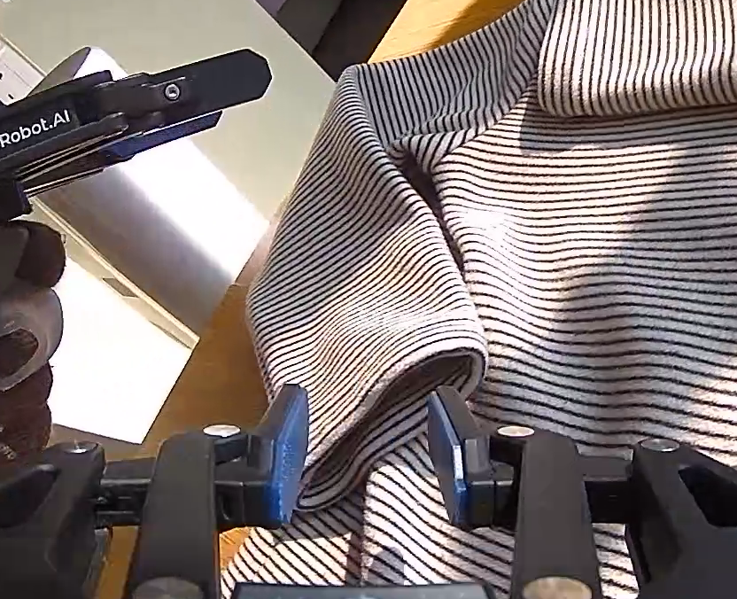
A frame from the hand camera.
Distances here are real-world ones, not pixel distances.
The distance separating the point at column 122, row 226 and the point at column 423, row 287 is roughly 25.7 centimetres.
The point at column 162, row 296 is more remote from the camera than the point at column 423, row 287 by 23.1 centimetres.
The distance from the camera to the point at column 247, row 112 comes out to 80.7 centimetres.
The point at column 122, row 226 sits 41.2 centimetres from the camera.
Between the point at column 721, row 90 and the point at column 343, row 36, the one closer to the camera is the point at column 721, row 90.
The point at column 702, row 27 sits 22.2 centimetres from the camera.
The estimated distance from the point at column 343, row 36 to the point at column 247, row 112 is 119.1 centimetres.
